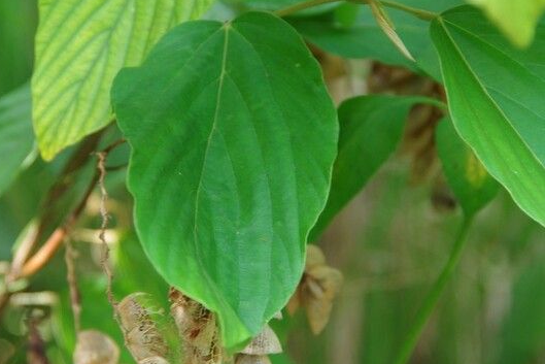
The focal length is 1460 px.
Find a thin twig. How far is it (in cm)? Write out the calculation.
Pixel: (103, 227)
Endpoints: (101, 151), (113, 307)
Apparent size = √((113 − 101)² + (307 − 151)²) = 156 px
Actual size ≈ 4.4 cm
Depth = focal length × actual size ÷ apparent size = 1460 × 4.4 ÷ 156 = 41.2 cm
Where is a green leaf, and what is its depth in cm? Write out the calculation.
Pixel: (230, 161)
Endpoints: (224, 25), (236, 343)
Apparent size = √((236 − 224)² + (343 − 25)²) = 318 px
Actual size ≈ 8.6 cm
Depth = focal length × actual size ÷ apparent size = 1460 × 8.6 ÷ 318 = 39.5 cm
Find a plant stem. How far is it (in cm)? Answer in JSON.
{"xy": [402, 361], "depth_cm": 48.1}
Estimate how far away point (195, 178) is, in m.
0.391
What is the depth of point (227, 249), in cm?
38.3
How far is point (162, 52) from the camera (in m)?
0.401
